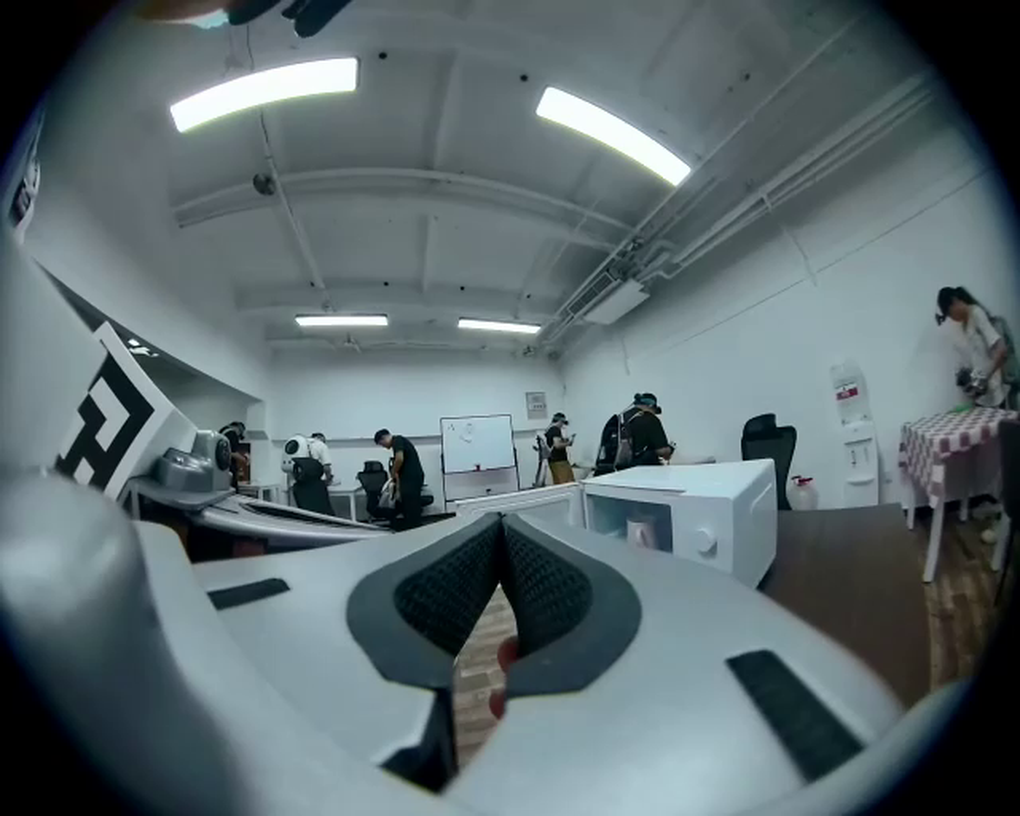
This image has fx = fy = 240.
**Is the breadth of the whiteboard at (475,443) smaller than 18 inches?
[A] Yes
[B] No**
B

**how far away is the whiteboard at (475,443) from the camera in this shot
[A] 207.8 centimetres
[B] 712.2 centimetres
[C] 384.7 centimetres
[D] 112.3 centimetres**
C

